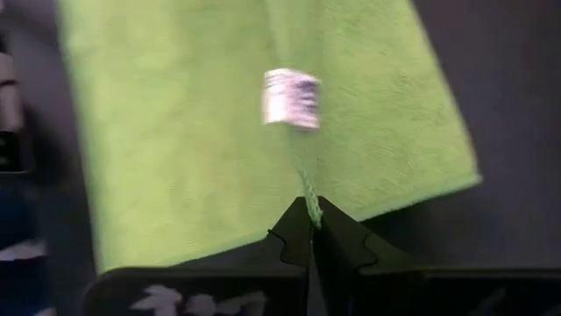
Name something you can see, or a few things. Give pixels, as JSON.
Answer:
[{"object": "white tag", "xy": [292, 96]}]

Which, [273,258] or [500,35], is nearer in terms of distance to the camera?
[273,258]

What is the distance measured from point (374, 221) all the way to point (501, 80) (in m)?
0.102

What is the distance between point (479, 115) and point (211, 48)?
17.7 cm

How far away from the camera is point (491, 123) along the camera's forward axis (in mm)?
150

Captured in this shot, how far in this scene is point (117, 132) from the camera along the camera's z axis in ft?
0.775

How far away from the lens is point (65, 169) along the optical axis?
25.9cm

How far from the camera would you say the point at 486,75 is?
0.152 m

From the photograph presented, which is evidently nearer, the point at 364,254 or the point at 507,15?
the point at 364,254

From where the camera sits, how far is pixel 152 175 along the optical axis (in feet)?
0.722

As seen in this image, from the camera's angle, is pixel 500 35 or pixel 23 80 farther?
pixel 23 80

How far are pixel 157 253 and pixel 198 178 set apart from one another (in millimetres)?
66

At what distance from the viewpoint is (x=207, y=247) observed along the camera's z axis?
199mm

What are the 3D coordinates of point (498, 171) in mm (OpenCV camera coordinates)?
(114, 6, 147)

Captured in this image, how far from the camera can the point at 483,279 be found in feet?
0.113

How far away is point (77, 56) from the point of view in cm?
26.1

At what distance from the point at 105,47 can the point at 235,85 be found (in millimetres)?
141

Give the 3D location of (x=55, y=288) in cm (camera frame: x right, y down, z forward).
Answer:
(-20.4, 11.7, 25.4)
